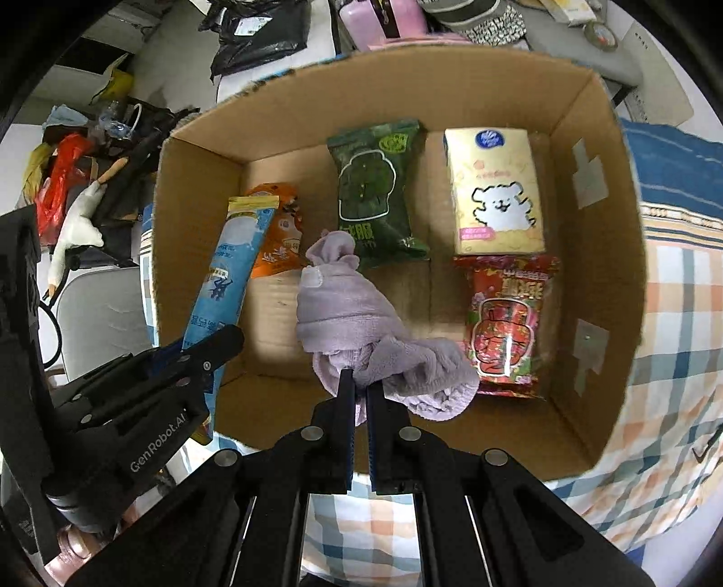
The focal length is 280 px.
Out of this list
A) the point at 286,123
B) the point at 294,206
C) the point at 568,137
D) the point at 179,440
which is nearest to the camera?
the point at 179,440

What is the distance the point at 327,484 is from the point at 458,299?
18.9 cm

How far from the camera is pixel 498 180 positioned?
0.509 ft

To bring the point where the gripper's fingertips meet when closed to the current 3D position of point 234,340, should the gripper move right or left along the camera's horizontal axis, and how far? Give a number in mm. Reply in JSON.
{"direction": "left", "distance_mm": 75}

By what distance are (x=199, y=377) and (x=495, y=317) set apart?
189mm

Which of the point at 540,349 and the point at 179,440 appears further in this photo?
the point at 540,349

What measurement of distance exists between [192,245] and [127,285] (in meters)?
0.57

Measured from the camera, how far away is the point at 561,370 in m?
0.18

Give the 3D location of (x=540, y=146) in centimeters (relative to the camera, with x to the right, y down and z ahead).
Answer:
(15.9, -13.9, 17.7)

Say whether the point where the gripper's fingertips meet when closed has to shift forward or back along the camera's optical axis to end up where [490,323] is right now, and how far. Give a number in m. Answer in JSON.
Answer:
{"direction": "forward", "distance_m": 0.058}

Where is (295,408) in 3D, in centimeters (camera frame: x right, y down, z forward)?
(-5.4, 8.7, 22.0)

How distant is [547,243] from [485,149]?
96 mm

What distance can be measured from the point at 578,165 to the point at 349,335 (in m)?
0.20

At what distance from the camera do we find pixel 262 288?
274mm

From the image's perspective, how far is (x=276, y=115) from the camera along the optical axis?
17.8 centimetres

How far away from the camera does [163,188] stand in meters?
0.18

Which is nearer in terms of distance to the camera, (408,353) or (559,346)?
(408,353)

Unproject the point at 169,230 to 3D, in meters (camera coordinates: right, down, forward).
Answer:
(-0.166, -0.065, 0.197)

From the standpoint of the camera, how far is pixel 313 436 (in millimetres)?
72

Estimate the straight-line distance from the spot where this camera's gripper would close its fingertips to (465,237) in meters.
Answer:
0.11

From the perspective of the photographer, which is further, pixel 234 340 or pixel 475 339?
pixel 475 339

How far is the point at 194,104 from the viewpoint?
3.904 feet

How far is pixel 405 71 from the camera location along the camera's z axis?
12.9 centimetres

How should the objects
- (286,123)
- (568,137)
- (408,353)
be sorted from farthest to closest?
(286,123), (568,137), (408,353)

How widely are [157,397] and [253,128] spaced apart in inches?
8.49

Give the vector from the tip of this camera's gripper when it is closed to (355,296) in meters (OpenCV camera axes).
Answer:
(-0.003, -0.040, 0.001)

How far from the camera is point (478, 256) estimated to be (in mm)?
182
